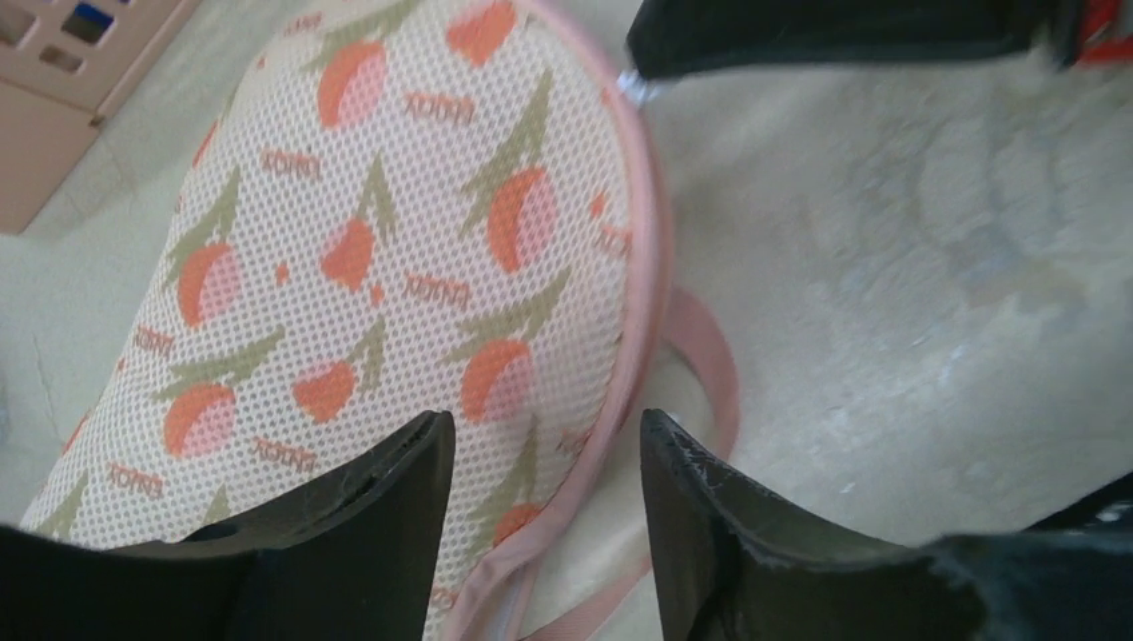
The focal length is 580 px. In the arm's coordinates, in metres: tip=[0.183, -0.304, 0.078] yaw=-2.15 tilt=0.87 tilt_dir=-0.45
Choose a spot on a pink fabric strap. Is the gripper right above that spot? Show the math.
Pink fabric strap: at (694, 334)
Going straight down, the gripper lands at: (556, 412)
Error right in the picture ≈ 0.041 m
Error up in the picture ≈ 0.023 m
Picture right, in the arm's axes = (cos(yaw), sin(yaw)) = (cos(-2.15), sin(-2.15)) = (-0.547, -0.837)
Picture up, in the arm's axes = (-sin(yaw), cos(yaw)) = (0.837, -0.547)
Move = error right * picture right + error up * picture up = 0.041 * (-0.547, -0.837) + 0.023 * (0.837, -0.547) = (-0.003, -0.047) m
New position = tip + move = (0.183, -0.304) + (-0.003, -0.047) = (0.180, -0.351) m
Length of the move = sqrt((-0.003)^2 + (-0.047)^2) = 0.047 m
Lined up (within 0.02 m)? 0.047 >= 0.02, so no
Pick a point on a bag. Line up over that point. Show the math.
Bag: at (414, 266)
Going straight down, the gripper lands at: (556, 412)
Error right in the picture ≈ -0.047 m
Error up in the picture ≈ 0.043 m
Picture right, in the arm's axes = (cos(yaw), sin(yaw)) = (cos(-2.15), sin(-2.15)) = (-0.547, -0.837)
Picture up, in the arm's axes = (-sin(yaw), cos(yaw)) = (0.837, -0.547)
Move = error right * picture right + error up * picture up = -0.047 * (-0.547, -0.837) + 0.043 * (0.837, -0.547) = (0.062, 0.016) m
New position = tip + move = (0.183, -0.304) + (0.062, 0.016) = (0.245, -0.288) m
Length of the move = sqrt(0.062^2 + 0.016^2) = 0.064 m
Lined up already (within 0.02 m)? 0.064 >= 0.02, so no
